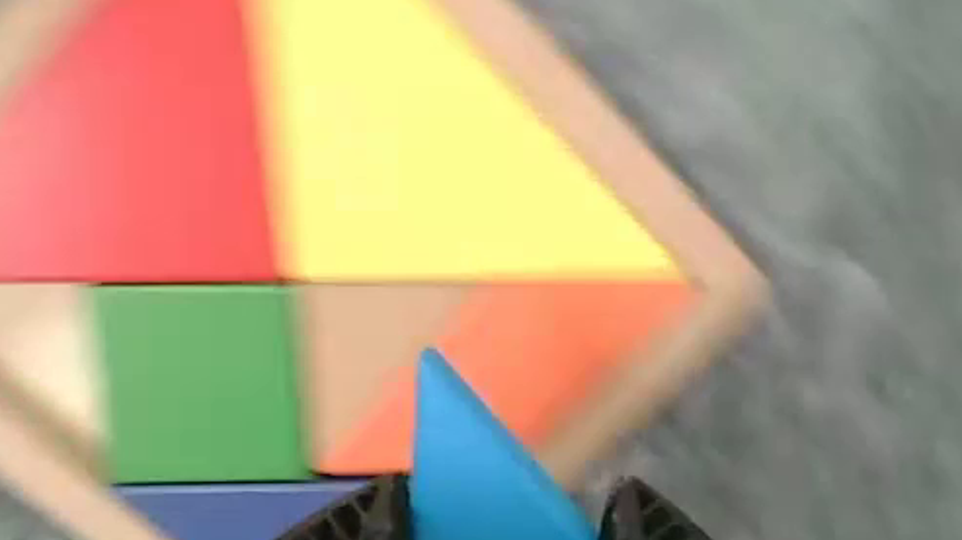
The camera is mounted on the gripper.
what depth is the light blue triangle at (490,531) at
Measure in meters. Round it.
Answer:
0.12 meters
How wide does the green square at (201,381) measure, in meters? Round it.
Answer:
0.03 meters
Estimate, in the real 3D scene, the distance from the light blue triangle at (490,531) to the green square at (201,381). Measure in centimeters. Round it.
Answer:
7 centimeters
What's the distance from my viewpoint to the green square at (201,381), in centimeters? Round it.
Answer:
16 centimeters
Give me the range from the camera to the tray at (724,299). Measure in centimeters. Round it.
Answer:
17 centimeters
